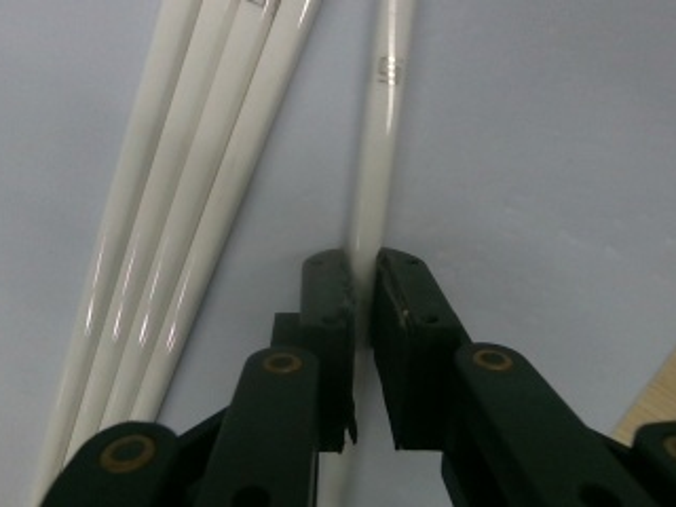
Give me the range from the camera to the single white chopstick at pixel 377,148.
[A] 0.21 m
[B] 0.05 m
[C] 0.10 m
Answer: C
Depth reading at pixel 626,94?
[A] 0.10 m
[B] 0.32 m
[C] 0.15 m
[D] 0.22 m
Answer: A
How far does pixel 402,415 sit from the single white chopstick at pixel 377,148?
[A] 0.09 m
[B] 0.06 m
[C] 0.03 m
Answer: B
What is the depth value of pixel 425,151?
[A] 0.10 m
[B] 0.35 m
[C] 0.19 m
[D] 0.66 m
Answer: A
Which is farther out, pixel 514,55 or pixel 402,415?
[A] pixel 514,55
[B] pixel 402,415
Answer: A
Can you tell if pixel 668,222 is more than 0.09 m away from the camera?
[A] No
[B] Yes
Answer: B
From this vantage point, how far off is pixel 584,136?
[A] 0.20 m
[B] 0.05 m
[C] 0.10 m
[D] 0.38 m
Answer: C
Quick one: depth of pixel 246,332?
[A] 0.07 m
[B] 0.11 m
Answer: B
